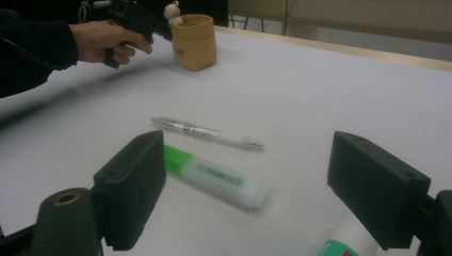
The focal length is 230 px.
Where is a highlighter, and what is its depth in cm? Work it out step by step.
Location: (212, 176)
Endpoints: (208, 188), (219, 165)
Span in pixels = sqrt((219 - 208)**2 + (188 - 165)**2) = 25 px
Real span ~ 2.3 cm
Distance = focal length * real span / span in pixels = 230 * 2.3 / 25 = 21.2 cm
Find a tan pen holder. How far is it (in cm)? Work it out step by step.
Location: (193, 34)
Endpoints: (191, 15), (196, 69)
Span in pixels = sqrt((196 - 191)**2 + (69 - 15)**2) = 54 px
Real span ~ 9.5 cm
Distance = focal length * real span / span in pixels = 230 * 9.5 / 54 = 40.5 cm
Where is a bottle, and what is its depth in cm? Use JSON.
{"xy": [351, 242], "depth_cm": 14.1}
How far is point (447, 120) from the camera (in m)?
0.259
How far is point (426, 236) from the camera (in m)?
0.061
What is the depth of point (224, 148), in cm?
25.3
